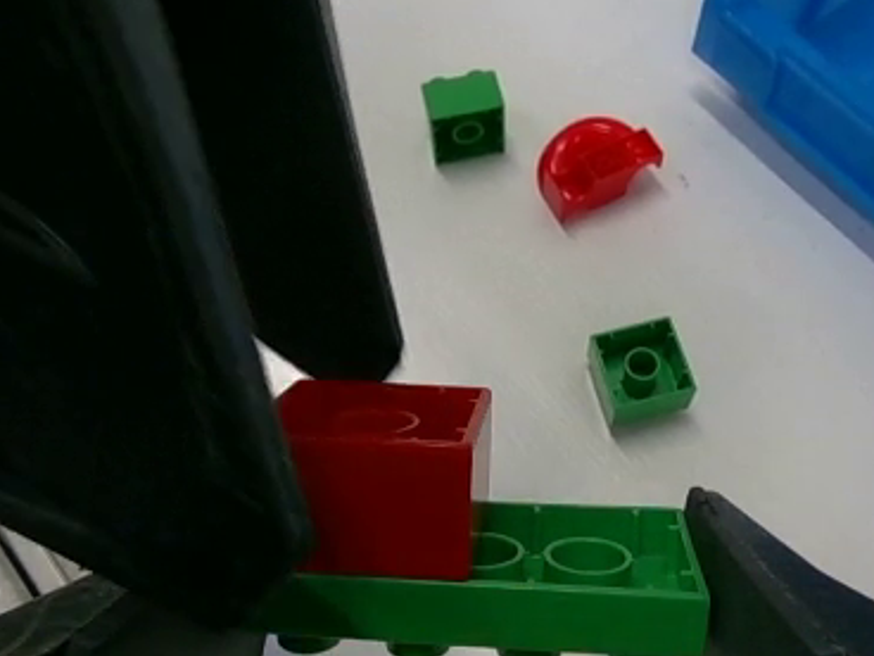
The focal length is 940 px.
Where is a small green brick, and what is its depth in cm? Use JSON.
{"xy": [461, 103], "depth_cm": 38.0}
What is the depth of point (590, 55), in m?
0.427
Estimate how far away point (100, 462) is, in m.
0.083
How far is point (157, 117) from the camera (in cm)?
7.4
